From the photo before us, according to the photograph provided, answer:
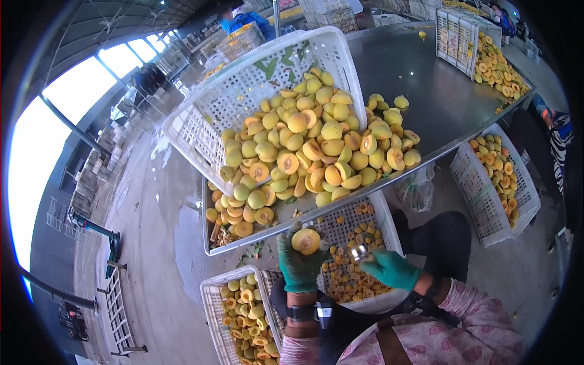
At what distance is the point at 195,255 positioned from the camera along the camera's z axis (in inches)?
46.00

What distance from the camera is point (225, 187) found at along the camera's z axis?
597 millimetres

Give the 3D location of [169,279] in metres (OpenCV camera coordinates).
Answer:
(-1.082, 0.802, 1.209)

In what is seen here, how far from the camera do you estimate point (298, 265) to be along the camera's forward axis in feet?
1.137

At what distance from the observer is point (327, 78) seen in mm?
578

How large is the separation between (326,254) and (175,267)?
122.6 centimetres

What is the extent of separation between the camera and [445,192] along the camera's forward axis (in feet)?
2.588

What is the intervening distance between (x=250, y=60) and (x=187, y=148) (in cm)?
29.6

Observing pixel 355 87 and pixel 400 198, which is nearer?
pixel 355 87

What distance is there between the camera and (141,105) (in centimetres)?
688.6

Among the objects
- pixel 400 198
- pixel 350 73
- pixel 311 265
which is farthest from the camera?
pixel 400 198

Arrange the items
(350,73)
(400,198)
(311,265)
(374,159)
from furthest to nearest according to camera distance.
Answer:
(400,198) → (374,159) → (350,73) → (311,265)

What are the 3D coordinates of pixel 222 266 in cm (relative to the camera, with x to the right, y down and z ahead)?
(-45.1, 49.9, 104.3)

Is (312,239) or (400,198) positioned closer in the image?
(312,239)

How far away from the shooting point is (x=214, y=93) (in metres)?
0.595

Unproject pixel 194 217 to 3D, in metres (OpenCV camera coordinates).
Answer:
(-0.797, 0.240, 1.327)

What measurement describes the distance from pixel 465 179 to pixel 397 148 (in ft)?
2.156

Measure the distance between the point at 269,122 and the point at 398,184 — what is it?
0.671m

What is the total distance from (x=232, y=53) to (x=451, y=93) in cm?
161.8

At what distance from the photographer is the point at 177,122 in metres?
0.445

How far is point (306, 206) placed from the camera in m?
0.589

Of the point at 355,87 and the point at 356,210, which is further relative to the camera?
the point at 356,210

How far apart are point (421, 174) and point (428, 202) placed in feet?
0.538
